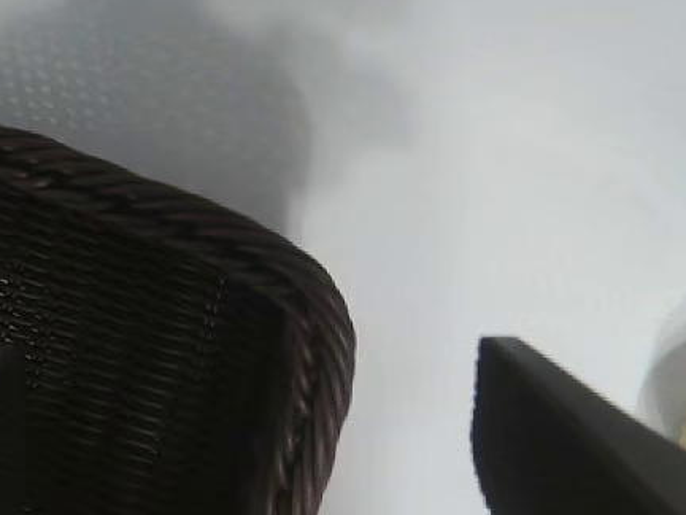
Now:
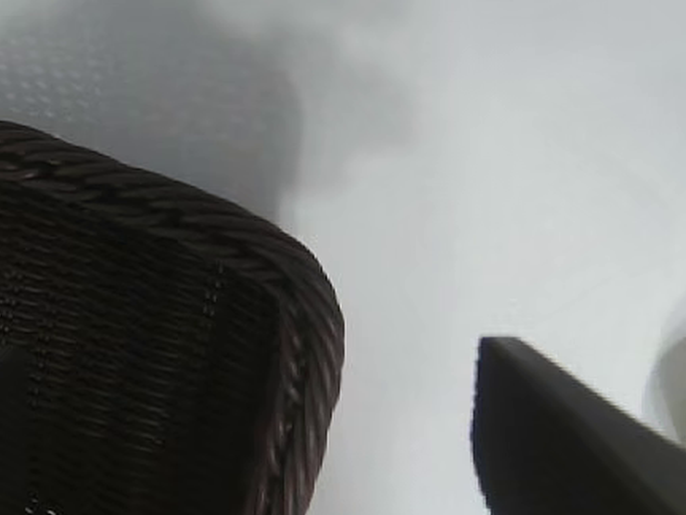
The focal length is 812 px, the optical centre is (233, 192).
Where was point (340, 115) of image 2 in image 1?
[346, 126]
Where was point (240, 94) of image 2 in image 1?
[245, 103]
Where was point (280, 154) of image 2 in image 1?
[284, 164]
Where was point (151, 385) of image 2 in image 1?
[149, 395]
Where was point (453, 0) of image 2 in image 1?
[461, 14]
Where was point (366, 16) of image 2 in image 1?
[373, 28]
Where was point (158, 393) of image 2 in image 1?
[156, 403]
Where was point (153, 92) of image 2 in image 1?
[157, 99]
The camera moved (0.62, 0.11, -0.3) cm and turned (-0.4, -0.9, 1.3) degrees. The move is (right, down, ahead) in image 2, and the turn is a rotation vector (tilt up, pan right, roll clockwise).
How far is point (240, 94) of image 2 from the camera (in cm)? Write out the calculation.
Match in image 1: (245, 103)
Lens distortion: small
With the camera's turn undone = (245, 103) rotated by (0.4, 0.9, -1.3) degrees = (256, 97)
Shift in x = 256 - 240 = 16 px
Pixels from centre = 256 - 233 = 23 px
Depth = (focal length · move right - pixels from centre · move ahead) / shift = (812 · 0.62 - 23 · (-0.3)) / 16 = (503.44 - (-6.9)) / 16 = 510.34 / 16 = 31.9 cm
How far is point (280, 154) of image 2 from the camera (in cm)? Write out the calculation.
Match in image 1: (284, 164)
Lens distortion: small
With the camera's turn undone = (284, 164) rotated by (0.4, 0.9, -1.3) degrees = (296, 157)
Shift in x = 296 - 280 = 16 px
Pixels from centre = 296 - 233 = 63 px
Depth = (focal length · move right - pixels from centre · move ahead) / shift = (812 · 0.62 - 63 · (-0.3)) / 16 = (503.44 - (-18.9)) / 16 = 522.34 / 16 = 32.6 cm
